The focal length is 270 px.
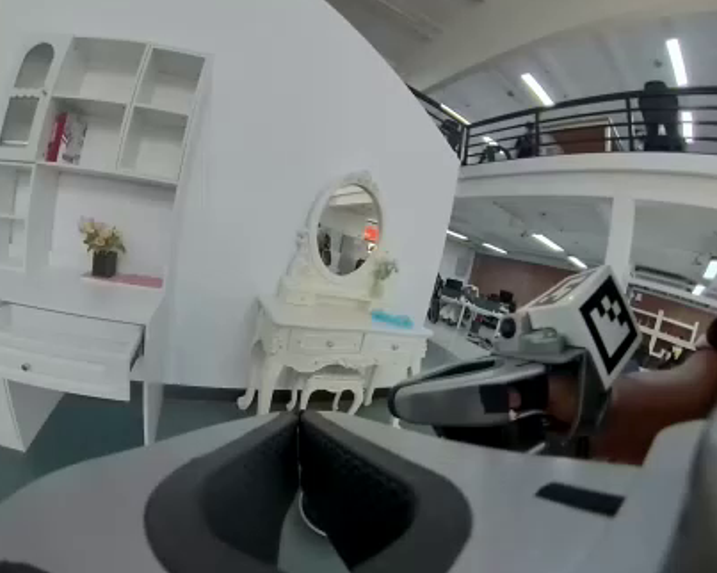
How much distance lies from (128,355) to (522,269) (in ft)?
26.232

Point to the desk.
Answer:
(34,322)

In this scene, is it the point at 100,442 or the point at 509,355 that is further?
the point at 100,442

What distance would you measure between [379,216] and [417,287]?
67.8 centimetres

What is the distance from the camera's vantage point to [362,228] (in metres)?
1.767

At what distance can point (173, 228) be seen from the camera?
0.994 metres

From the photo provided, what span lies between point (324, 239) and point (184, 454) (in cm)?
161.5

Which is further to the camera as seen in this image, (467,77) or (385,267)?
(467,77)

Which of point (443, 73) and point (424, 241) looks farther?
point (443, 73)

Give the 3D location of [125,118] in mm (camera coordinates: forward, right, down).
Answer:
(759, -954, -748)

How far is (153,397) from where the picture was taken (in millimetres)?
914

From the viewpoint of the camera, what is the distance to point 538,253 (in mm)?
6611

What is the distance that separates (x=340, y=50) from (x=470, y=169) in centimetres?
337.9

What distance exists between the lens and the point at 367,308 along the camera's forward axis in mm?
1747

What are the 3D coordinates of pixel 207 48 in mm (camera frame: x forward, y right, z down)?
(1017, -744, -1320)

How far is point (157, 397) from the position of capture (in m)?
1.026

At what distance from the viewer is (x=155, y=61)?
815 mm

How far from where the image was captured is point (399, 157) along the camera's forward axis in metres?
1.812
